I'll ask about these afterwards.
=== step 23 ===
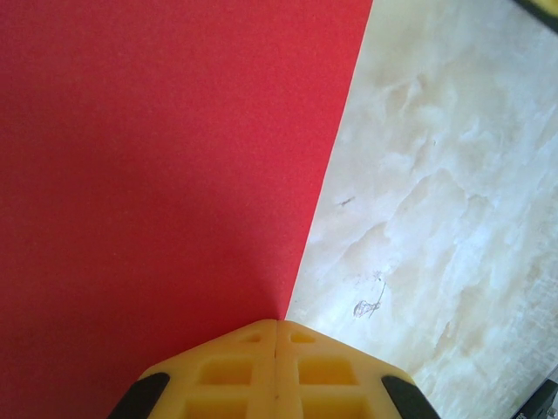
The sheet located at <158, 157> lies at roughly 2.4 in from the camera.
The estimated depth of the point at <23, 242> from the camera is 2.1 in.
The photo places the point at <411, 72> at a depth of 3.7 in.
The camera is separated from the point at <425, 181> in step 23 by 4.5 in.
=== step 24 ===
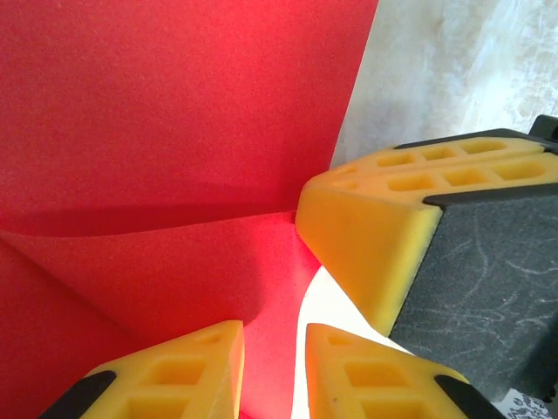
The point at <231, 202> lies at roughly 3.7 in from the camera.
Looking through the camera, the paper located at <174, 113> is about 3.0 in away.
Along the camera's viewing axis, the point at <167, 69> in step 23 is 2.2 in out.
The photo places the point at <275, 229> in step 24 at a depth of 4.1 in.
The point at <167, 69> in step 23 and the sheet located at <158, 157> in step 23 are 0.6 in apart.
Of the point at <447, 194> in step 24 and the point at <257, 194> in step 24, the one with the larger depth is the point at <257, 194> in step 24.
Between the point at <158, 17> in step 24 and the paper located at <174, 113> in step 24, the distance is 0.7 in.
